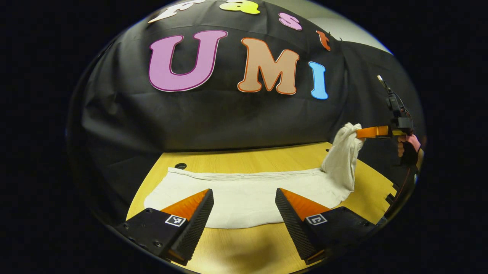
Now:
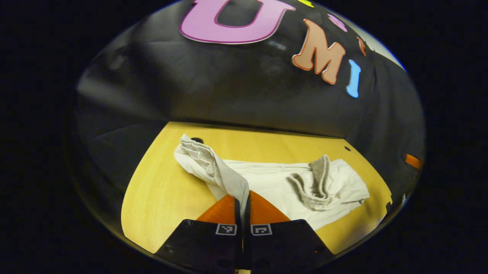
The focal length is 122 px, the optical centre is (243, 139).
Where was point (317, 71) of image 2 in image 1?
[269, 89]
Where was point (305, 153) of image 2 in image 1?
[274, 164]
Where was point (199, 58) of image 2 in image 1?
[170, 104]
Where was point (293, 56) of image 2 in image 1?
[238, 84]
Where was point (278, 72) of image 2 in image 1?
[231, 101]
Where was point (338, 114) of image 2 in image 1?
[307, 120]
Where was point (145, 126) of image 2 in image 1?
[145, 157]
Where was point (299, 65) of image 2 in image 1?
[246, 90]
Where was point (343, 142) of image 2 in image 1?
[325, 145]
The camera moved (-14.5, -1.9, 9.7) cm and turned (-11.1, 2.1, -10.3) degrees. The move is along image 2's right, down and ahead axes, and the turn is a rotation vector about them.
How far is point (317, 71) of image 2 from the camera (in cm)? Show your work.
Match in image 1: (269, 89)
Lens distortion: too large to triangulate
Depth ≈ 33.7 cm
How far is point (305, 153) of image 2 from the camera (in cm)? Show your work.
Match in image 1: (274, 164)
Lens distortion: too large to triangulate
Depth ≈ 44.5 cm
